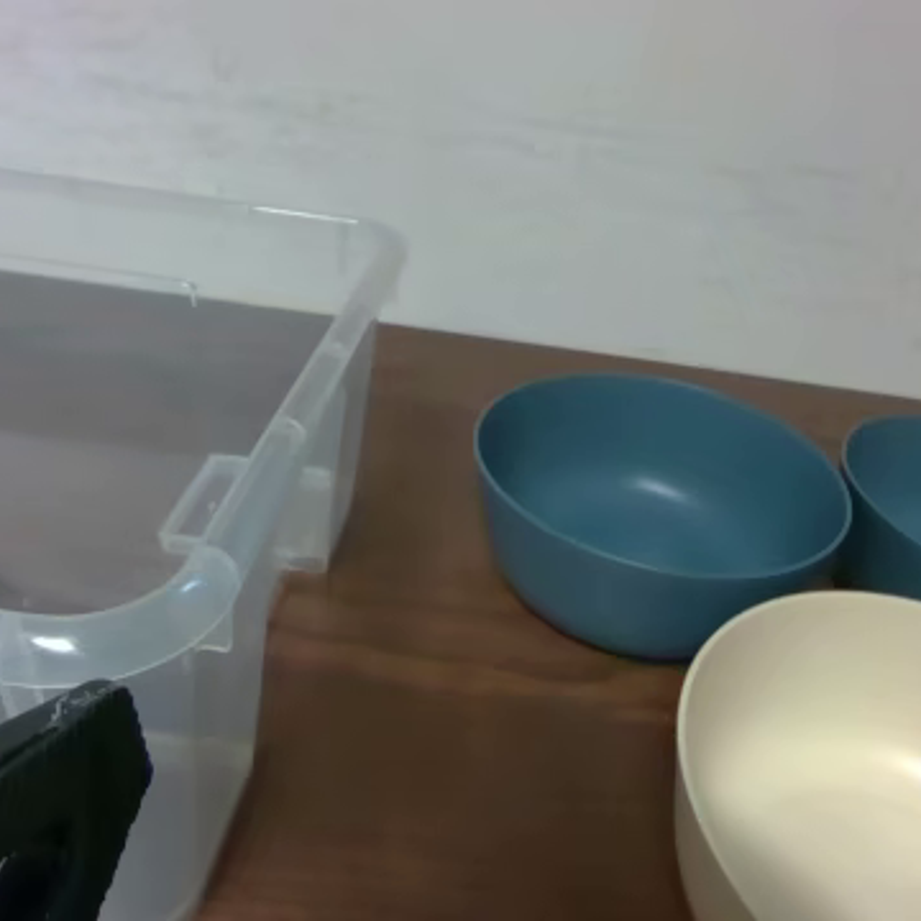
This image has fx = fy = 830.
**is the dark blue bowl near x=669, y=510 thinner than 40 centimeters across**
yes

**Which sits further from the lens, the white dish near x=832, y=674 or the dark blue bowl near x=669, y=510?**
dark blue bowl

